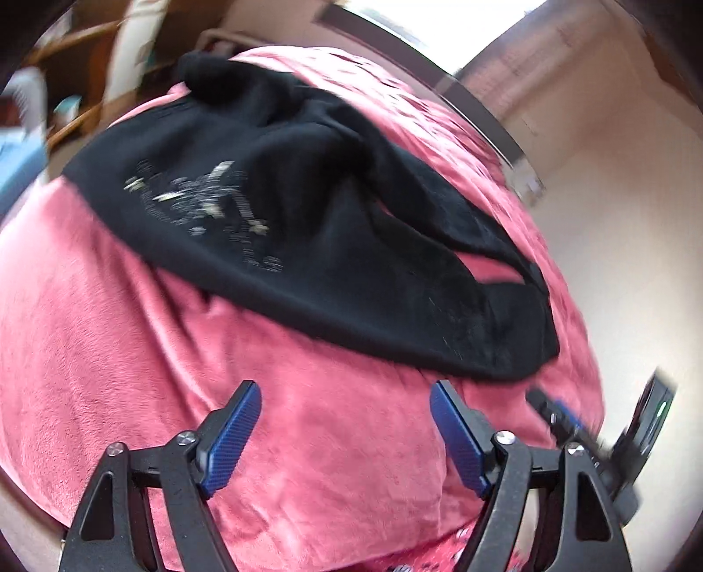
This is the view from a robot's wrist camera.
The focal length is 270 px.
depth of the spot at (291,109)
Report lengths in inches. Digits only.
9.3
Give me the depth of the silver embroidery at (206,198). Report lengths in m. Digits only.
0.177
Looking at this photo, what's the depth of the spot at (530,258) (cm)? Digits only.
59.1
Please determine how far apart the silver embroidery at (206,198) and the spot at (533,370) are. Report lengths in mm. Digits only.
469
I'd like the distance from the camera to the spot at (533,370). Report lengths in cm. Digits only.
34.5
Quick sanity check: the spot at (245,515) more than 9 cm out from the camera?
yes
